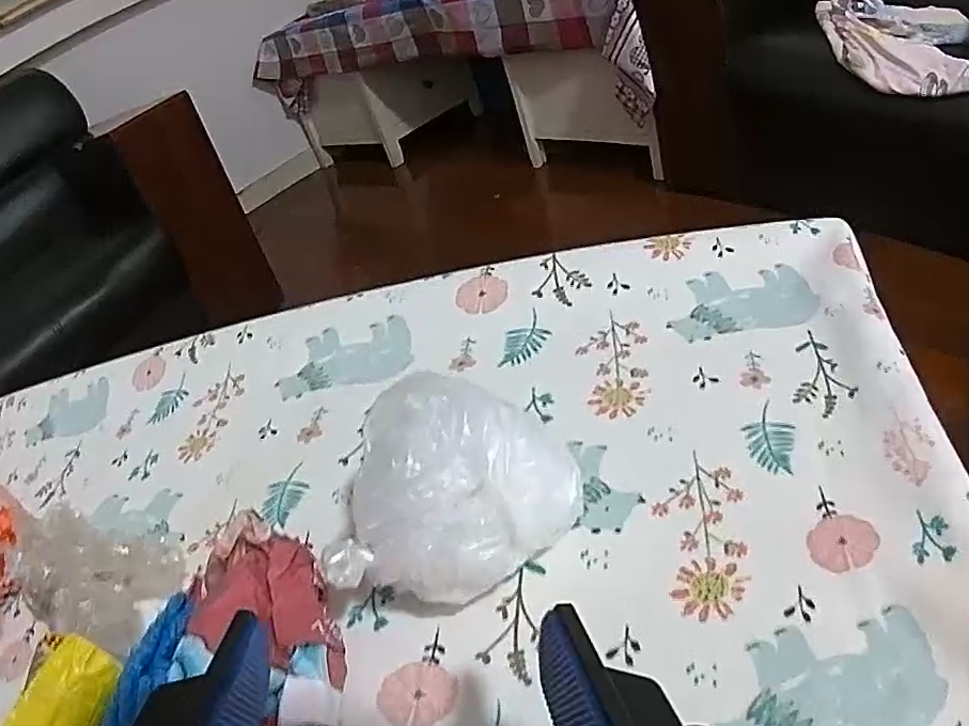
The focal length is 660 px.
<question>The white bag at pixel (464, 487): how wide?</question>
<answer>5.8 cm</answer>
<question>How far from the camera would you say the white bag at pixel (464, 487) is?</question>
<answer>16.9 cm</answer>
